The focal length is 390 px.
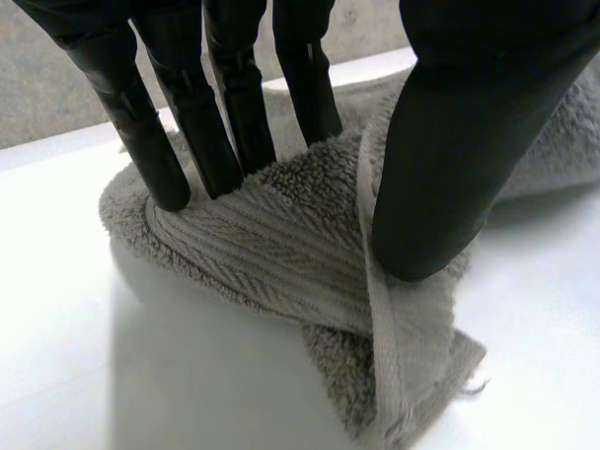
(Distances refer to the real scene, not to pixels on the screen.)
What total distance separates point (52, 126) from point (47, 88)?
5.4 cm

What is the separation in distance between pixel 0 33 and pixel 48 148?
15.6cm

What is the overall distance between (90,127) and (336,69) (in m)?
0.410

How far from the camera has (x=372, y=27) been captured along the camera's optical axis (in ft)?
2.306

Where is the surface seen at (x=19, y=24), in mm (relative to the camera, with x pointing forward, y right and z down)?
(508, -373, -267)

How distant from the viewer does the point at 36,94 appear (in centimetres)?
54.6

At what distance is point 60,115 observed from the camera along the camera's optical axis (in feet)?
1.862

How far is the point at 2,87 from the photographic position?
1.730ft

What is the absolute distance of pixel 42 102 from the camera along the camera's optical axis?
1.812 ft

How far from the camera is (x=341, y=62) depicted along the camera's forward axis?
2.310ft

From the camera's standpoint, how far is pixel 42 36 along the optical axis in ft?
1.716

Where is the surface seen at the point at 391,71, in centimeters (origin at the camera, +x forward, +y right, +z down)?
(64.1, 15.1, -25.4)

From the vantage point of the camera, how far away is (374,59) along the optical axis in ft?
2.298

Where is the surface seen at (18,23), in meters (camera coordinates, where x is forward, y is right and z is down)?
(0.507, -0.374, -0.268)

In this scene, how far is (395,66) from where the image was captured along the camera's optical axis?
65.8 centimetres
